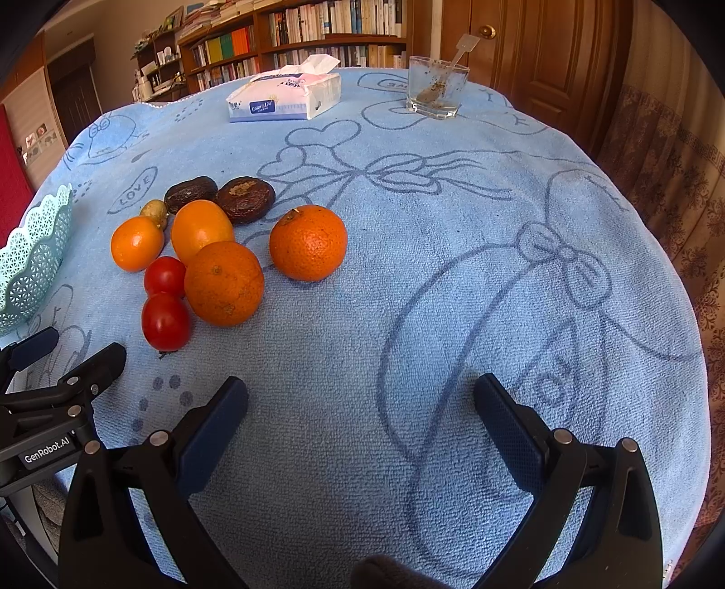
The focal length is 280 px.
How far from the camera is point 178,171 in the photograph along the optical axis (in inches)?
8.78

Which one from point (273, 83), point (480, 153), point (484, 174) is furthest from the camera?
point (273, 83)

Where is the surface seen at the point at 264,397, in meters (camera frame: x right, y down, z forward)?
(-0.040, 0.041, 0.107)

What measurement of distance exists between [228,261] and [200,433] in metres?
0.073

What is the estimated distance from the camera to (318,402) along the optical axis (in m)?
0.105

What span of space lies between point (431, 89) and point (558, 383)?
1.060 feet

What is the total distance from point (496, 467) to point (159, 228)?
0.763 ft

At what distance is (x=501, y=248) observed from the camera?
151 mm

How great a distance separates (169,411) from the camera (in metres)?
0.099

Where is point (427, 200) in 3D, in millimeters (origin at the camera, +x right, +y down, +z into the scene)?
(44, -65, 173)

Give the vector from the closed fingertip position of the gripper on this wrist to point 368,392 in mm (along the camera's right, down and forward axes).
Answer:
(2, 2, -21)

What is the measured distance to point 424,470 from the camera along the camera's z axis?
0.089 metres

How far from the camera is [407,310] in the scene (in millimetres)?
129

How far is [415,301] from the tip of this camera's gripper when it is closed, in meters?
0.043

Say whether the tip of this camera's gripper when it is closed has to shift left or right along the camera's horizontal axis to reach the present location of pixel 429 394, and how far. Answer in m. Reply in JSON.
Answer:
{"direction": "right", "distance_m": 0.027}

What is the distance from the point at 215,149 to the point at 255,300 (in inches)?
9.10

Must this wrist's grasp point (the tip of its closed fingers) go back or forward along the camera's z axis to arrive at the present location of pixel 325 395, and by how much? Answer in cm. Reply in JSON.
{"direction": "back", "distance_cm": 2.2}

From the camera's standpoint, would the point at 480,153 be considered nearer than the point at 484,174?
No

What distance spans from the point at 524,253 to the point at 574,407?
96mm

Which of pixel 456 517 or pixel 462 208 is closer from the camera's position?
pixel 456 517

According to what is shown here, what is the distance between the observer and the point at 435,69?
8.99 inches

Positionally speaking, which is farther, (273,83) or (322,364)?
(273,83)

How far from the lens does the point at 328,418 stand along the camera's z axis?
0.333 feet

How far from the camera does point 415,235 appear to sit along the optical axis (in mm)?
158

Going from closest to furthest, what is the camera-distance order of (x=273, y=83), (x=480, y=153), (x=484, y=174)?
(x=484, y=174), (x=480, y=153), (x=273, y=83)

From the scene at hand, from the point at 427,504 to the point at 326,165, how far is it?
8.92 inches

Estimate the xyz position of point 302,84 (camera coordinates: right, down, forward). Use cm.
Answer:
(-6.5, -23.6, 23.7)
